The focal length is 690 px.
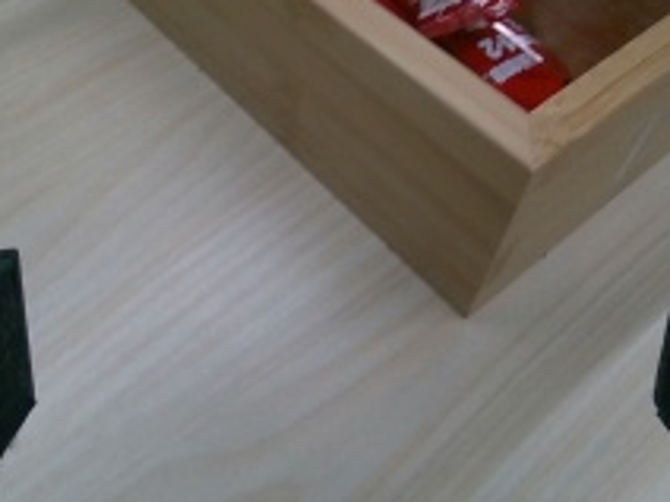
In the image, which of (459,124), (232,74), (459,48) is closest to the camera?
(459,124)

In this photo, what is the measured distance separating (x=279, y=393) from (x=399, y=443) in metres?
0.037

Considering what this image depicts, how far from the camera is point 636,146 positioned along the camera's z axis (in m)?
0.215

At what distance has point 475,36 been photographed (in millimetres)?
198

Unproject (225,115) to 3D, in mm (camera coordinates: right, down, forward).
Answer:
(-42, -52, 261)

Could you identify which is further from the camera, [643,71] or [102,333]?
[102,333]

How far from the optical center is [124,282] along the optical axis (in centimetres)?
22.0

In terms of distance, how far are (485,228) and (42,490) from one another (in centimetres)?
14.0

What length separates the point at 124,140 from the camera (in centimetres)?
25.3

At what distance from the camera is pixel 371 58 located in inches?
7.14

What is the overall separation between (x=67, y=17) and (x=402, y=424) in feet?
0.730

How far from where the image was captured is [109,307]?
8.45 inches

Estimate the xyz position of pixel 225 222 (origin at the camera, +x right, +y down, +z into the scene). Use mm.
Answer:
(-38, -10, 234)

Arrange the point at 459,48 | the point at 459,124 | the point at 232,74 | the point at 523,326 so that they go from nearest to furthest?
the point at 459,124 < the point at 459,48 < the point at 523,326 < the point at 232,74

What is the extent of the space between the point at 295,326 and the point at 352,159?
0.056m

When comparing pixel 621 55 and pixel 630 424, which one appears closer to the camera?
pixel 621 55

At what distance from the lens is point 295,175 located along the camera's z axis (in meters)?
0.247

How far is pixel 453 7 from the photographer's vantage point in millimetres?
189

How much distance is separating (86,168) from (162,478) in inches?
4.63

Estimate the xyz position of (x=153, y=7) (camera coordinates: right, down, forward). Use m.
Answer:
(-0.075, -0.101, 0.277)

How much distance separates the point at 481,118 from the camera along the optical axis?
0.545 feet

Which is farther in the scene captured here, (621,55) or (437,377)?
(437,377)

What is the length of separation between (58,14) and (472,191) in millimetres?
210
